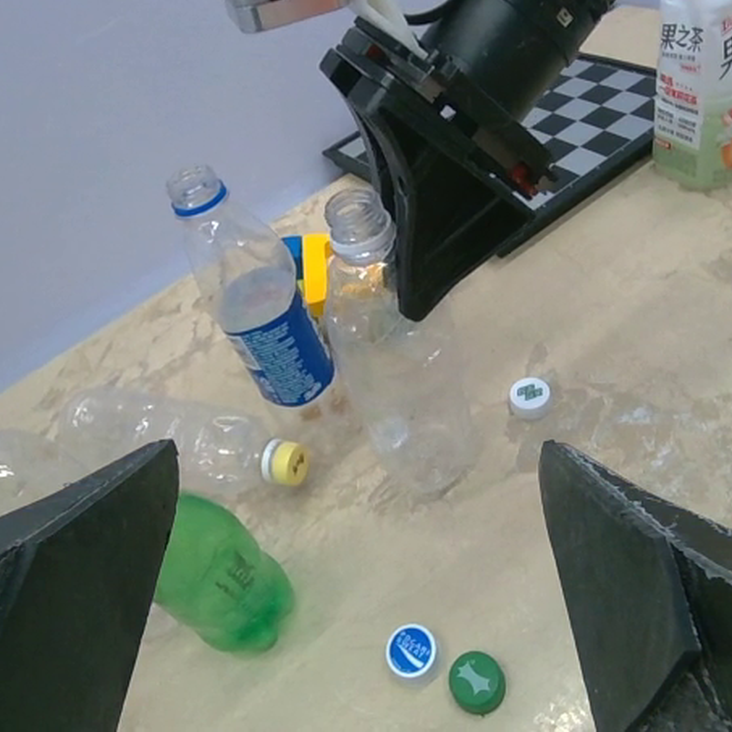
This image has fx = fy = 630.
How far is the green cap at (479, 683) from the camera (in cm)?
33.8
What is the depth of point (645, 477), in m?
0.400
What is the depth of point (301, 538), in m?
0.434
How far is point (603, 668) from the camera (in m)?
0.104
